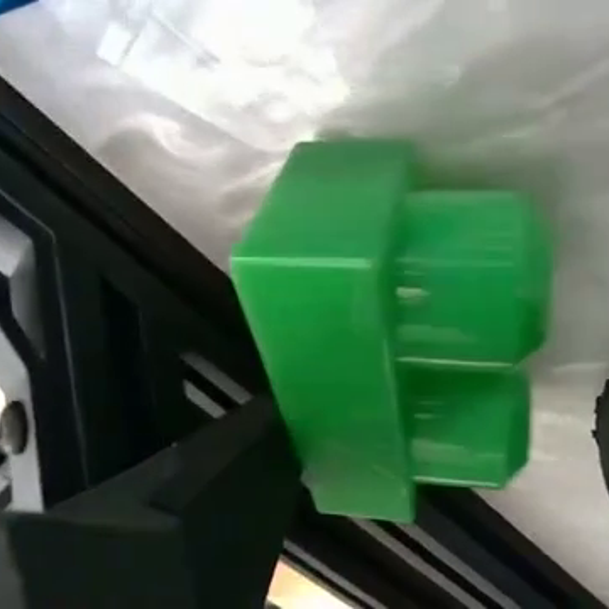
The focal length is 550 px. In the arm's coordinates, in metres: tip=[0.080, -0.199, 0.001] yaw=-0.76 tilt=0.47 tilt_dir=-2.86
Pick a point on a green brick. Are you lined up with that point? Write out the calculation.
Green brick: pixel (395, 339)
Where the gripper would land: (432, 405)
Error right in the image ~ -0.004 m
Error up in the image ~ 0.033 m
Image right, in the arm's axes = (cos(yaw), sin(yaw)) = (cos(-0.76), sin(-0.76)) = (0.725, -0.689)
Image up, in the arm's axes = (-sin(yaw), cos(yaw)) = (0.689, 0.725)
Move = error right * image right + error up * image up = -0.004 * (0.725, -0.689) + 0.033 * (0.689, 0.725) = (0.020, 0.027) m
Target = tip + move = (0.080, -0.199) + (0.020, 0.027) = (0.100, -0.172) m
Length of the move = sqrt(0.020**2 + 0.027**2) = 0.034 m
Lined up (within 0.02 m)? 0.034 >= 0.02, so no
